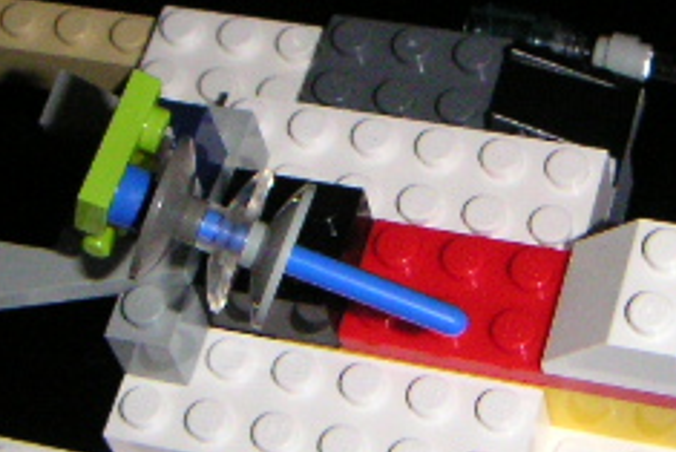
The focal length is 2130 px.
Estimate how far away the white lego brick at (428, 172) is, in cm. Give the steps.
Opposite edges: (264, 143), (613, 199)
True size ≈ 4.3 cm
Size in the image = √((613 - 264)² + (199 - 143)²) = 353 px
Depth = focal length × true size / size in the image = 2130 × 4.3 / 353 = 25.9 cm
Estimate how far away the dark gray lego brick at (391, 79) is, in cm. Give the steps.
Opposite edges: (314, 55), (497, 82)
True size ≈ 2.3 cm
Size in the image = √((497 - 314)² + (82 - 55)²) = 185 px
Depth = focal length × true size / size in the image = 2130 × 2.3 / 185 = 26.5 cm
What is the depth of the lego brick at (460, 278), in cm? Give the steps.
Opposite edges: (360, 266), (557, 302)
True size ≈ 2.3 cm
Size in the image = √((557 - 360)² + (302 - 266)²) = 200 px
Depth = focal length × true size / size in the image = 2130 × 2.3 / 200 = 24.5 cm
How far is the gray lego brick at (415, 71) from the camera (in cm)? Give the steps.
Opposite edges: (313, 56), (497, 83)
True size ≈ 2.3 cm
Size in the image = √((497 - 313)² + (83 - 56)²) = 186 px
Depth = focal length × true size / size in the image = 2130 × 2.3 / 186 = 26.3 cm
